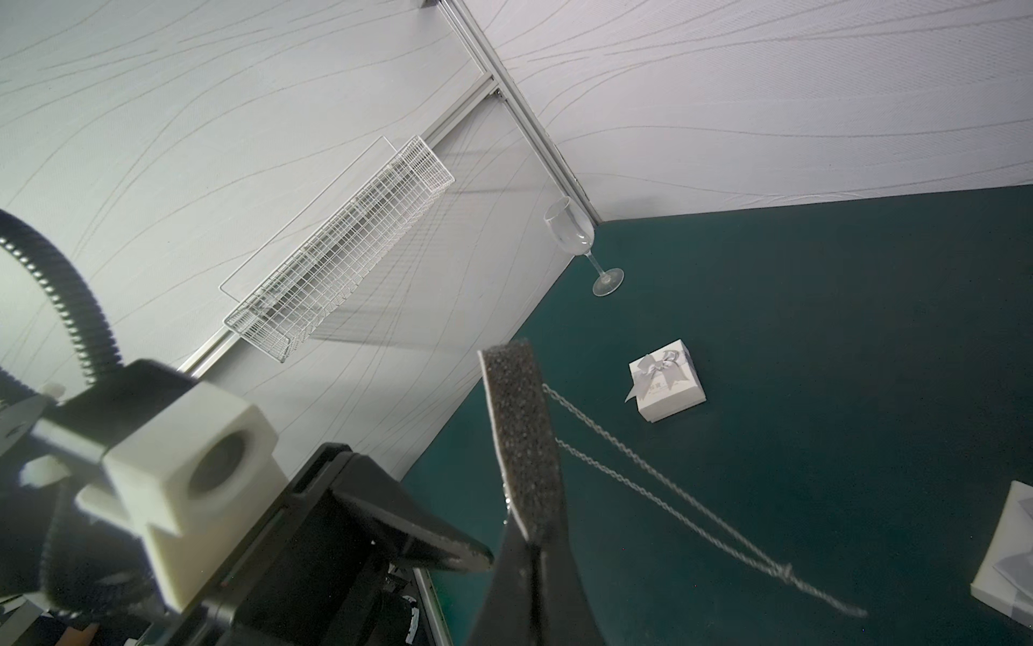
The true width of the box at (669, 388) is 0.08 m.
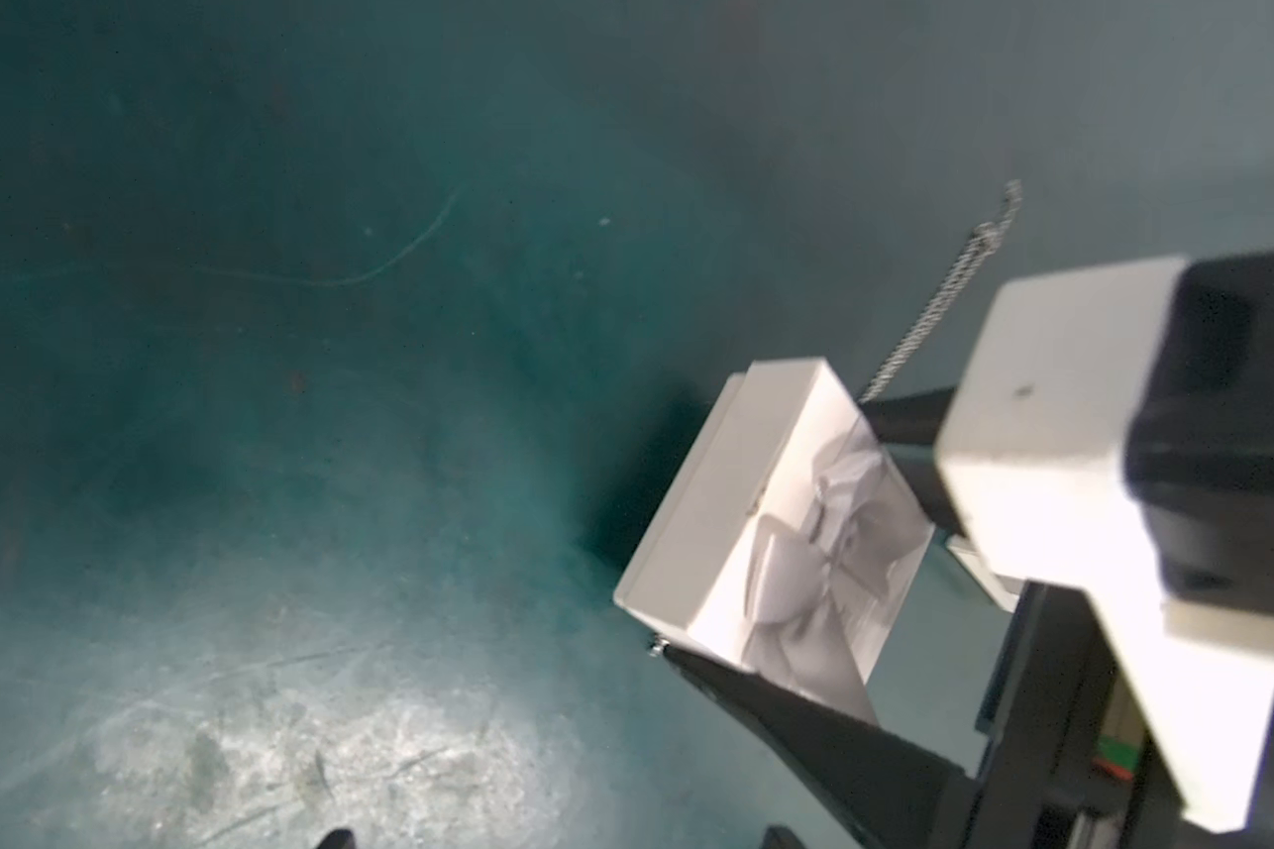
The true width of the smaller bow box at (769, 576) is 0.07 m.
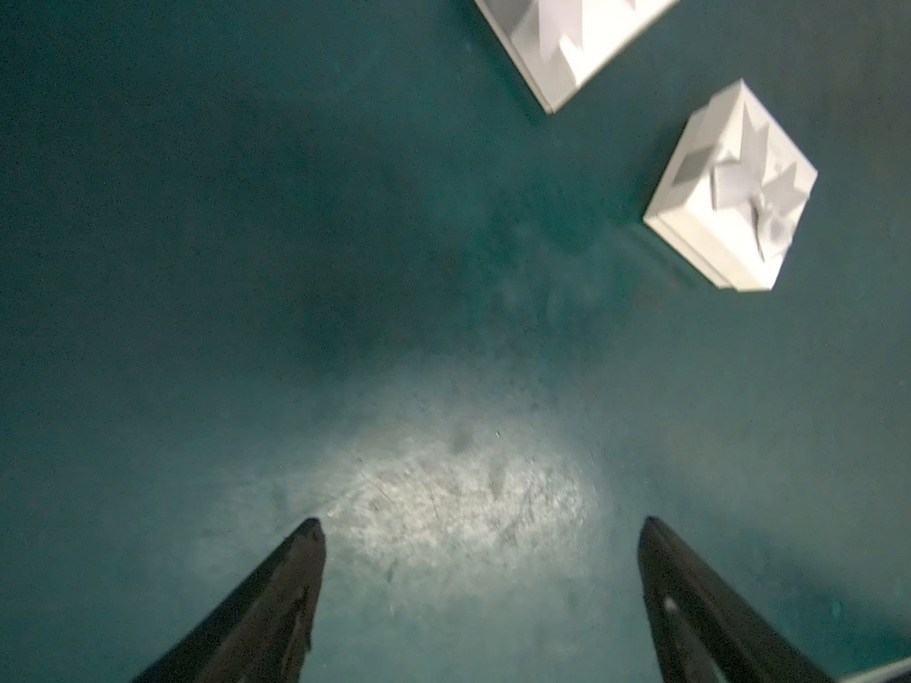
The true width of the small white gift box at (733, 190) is 0.08 m.
